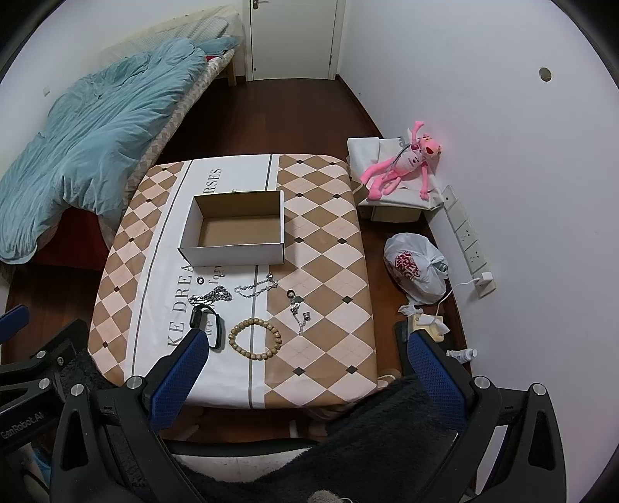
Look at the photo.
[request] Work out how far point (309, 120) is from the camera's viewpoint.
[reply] 58.8 in
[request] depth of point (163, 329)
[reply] 14.1 in
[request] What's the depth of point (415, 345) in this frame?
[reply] 4.0 in
